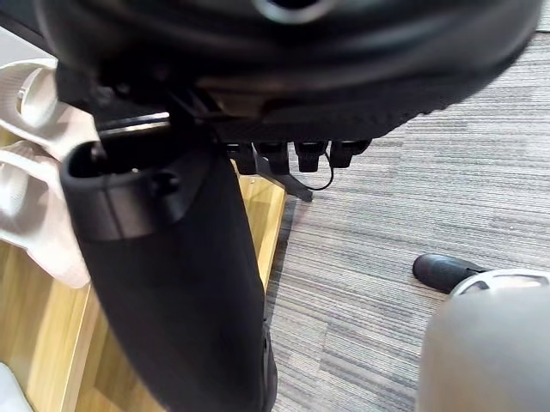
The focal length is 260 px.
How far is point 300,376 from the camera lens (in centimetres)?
58.5

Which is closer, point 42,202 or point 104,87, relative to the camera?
point 104,87

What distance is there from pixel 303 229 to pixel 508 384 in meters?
0.54

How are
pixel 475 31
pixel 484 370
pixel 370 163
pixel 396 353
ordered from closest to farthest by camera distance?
pixel 475 31 < pixel 484 370 < pixel 396 353 < pixel 370 163

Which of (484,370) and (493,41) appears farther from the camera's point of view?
(484,370)

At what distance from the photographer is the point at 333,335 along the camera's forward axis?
1.868 ft

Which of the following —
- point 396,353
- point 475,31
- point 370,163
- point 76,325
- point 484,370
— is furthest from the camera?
point 370,163

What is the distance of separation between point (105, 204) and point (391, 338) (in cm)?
59.9

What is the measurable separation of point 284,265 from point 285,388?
0.28 m

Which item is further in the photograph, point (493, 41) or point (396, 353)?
point (396, 353)

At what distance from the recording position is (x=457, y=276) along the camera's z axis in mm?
467

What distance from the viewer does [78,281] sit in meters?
0.21

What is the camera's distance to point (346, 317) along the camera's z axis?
56.4cm

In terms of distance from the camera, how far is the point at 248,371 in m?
0.06

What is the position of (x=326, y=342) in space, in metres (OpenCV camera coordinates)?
(0.104, 0.289, 0.572)

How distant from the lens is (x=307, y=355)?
23.11 inches

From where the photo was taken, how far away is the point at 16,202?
0.26 meters

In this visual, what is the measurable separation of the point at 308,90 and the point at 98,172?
47mm

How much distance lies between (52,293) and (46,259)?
7.4 cm

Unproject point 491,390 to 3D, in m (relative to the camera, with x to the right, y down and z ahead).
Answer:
(0.095, 0.080, 0.113)

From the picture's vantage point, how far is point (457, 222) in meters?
0.50

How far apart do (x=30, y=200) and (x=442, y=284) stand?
614 millimetres

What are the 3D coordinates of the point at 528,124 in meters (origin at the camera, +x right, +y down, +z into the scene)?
(0.469, -0.166, 0.480)
